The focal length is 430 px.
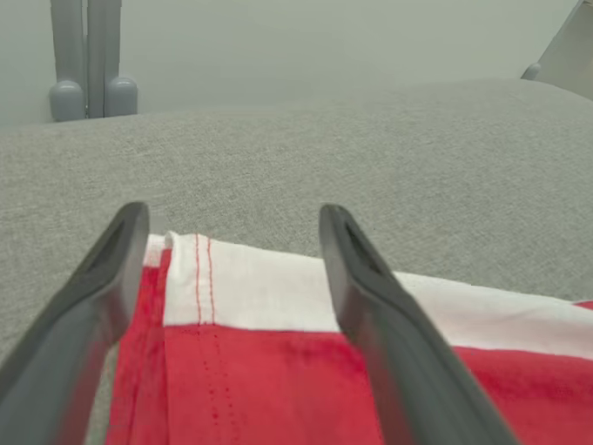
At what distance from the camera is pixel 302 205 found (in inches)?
8.79

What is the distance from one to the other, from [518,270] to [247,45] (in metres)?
0.461

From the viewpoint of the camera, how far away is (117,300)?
77 millimetres

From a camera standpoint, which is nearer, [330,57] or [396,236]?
[396,236]

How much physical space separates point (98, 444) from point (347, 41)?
0.662 meters

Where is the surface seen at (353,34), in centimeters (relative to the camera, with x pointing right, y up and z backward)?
(8.7, 29.1, -66.2)

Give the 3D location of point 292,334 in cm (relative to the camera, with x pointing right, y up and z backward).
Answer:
(-0.2, -3.8, -14.8)

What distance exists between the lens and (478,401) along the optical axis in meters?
0.068

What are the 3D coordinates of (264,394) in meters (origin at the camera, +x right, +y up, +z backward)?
(-0.010, -0.050, -0.127)

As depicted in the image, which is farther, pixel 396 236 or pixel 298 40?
pixel 298 40

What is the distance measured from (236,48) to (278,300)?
492mm

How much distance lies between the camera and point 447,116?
38.4 cm

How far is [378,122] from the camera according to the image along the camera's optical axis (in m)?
0.340

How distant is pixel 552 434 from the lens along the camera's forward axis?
0.532 ft

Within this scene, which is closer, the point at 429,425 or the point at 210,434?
the point at 429,425

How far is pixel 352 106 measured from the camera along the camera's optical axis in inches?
13.84

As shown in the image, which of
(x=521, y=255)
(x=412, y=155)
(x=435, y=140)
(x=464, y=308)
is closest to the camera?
(x=464, y=308)

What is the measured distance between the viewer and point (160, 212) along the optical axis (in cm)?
18.8

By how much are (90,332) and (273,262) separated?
99 mm

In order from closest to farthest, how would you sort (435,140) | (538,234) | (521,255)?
(521,255) < (538,234) < (435,140)

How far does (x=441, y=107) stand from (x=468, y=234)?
0.189 m

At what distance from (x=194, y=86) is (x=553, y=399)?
523 millimetres

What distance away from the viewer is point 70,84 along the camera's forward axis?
46.2 centimetres
